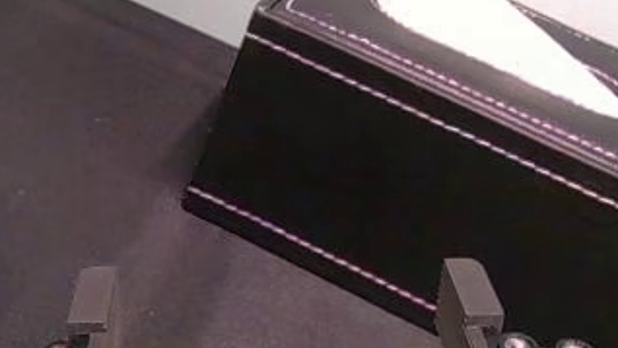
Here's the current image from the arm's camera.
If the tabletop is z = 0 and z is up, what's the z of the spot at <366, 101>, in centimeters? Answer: Its height is 8.1 cm.
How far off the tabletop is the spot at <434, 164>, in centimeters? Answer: It's 7.0 cm up.
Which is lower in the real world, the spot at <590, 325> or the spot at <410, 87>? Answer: The spot at <590, 325> is lower.
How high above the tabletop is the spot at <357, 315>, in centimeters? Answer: Its height is 0.0 cm.
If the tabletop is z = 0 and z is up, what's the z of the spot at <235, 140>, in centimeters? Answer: It's 4.2 cm up.
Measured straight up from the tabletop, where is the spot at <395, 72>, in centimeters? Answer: It's 9.5 cm up.
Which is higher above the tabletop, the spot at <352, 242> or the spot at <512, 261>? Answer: It's the spot at <512, 261>.
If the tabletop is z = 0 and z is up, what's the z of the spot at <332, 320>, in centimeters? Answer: It's 0.0 cm up.
